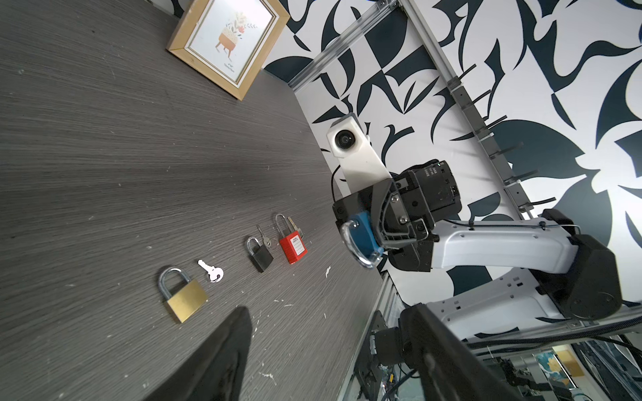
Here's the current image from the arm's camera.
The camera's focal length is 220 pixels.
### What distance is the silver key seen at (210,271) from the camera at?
27.8 cm.

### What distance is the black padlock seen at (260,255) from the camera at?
34.3 cm.

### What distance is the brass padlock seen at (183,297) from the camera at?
23.5 cm.

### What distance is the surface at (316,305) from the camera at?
41.5 cm.

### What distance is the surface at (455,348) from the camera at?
6.7 cm.

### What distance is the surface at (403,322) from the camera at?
45.0 cm.

